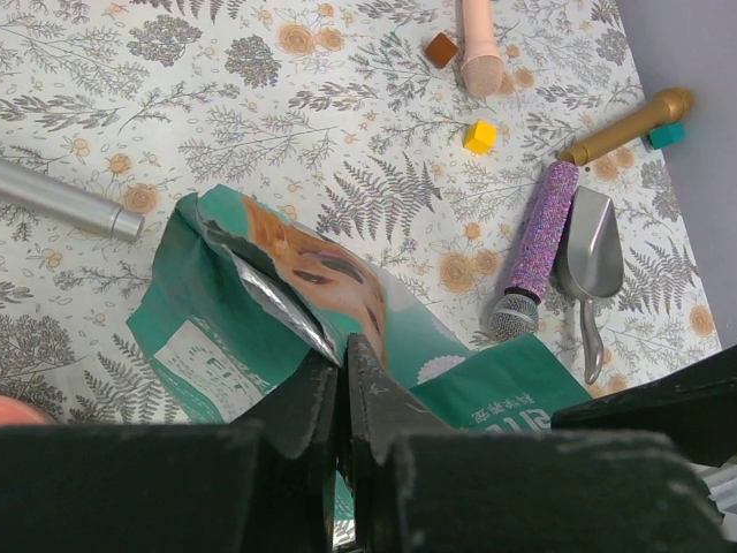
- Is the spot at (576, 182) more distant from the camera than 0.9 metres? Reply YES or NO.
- NO
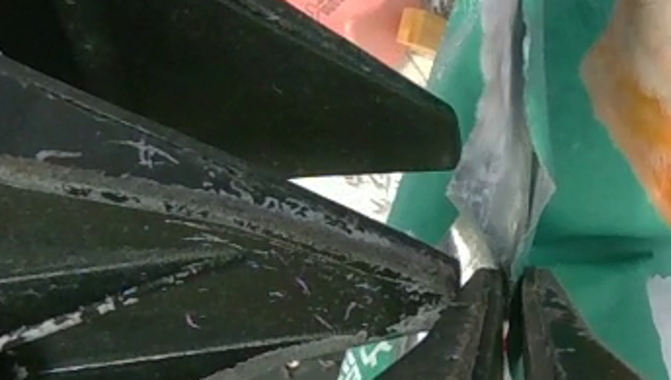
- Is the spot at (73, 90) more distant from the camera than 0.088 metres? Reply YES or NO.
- YES
